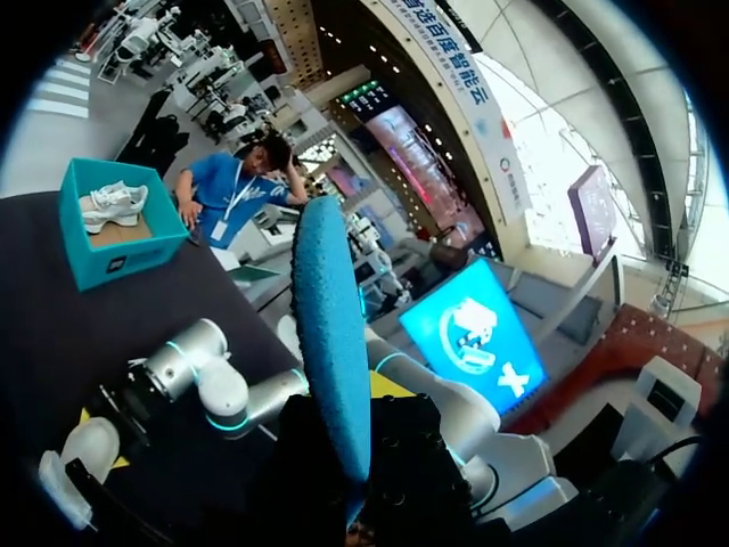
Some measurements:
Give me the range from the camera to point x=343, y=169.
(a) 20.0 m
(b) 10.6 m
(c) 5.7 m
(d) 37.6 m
(c) 5.7 m
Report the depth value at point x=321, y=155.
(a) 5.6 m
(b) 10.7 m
(a) 5.6 m
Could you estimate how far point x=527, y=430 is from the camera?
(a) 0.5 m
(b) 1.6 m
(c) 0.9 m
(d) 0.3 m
(b) 1.6 m
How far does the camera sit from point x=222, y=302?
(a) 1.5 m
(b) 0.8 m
(b) 0.8 m
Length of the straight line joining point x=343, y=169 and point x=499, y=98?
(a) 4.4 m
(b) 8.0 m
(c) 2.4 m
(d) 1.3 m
(a) 4.4 m
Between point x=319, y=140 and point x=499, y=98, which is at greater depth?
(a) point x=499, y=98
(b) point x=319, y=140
(b) point x=319, y=140
